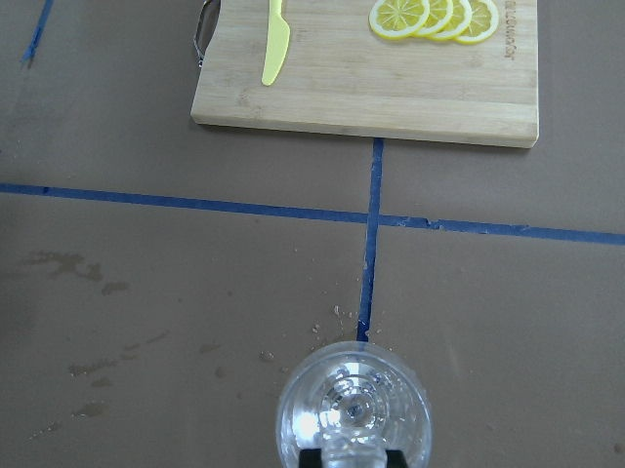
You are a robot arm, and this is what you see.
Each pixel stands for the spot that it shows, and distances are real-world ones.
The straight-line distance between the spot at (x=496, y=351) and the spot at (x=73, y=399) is 0.363 meters.
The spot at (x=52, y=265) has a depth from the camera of 0.432 meters.
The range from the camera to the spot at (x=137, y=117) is 0.472 meters.
